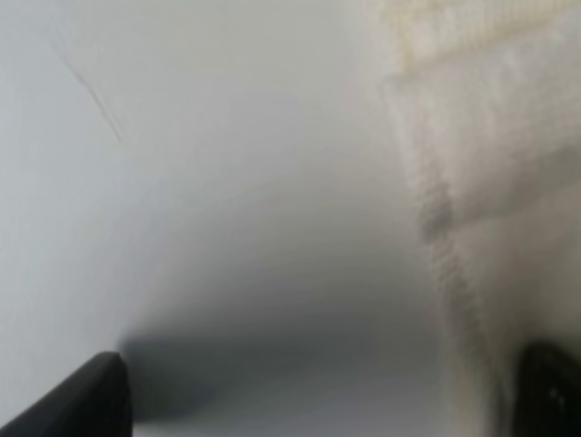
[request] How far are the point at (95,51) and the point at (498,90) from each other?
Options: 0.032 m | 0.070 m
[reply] 0.070 m
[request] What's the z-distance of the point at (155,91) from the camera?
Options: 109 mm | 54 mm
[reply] 109 mm
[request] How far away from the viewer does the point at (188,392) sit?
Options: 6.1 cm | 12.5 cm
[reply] 12.5 cm
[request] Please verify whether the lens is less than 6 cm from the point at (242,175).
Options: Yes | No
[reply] No
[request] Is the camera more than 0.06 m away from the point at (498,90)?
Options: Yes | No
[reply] Yes
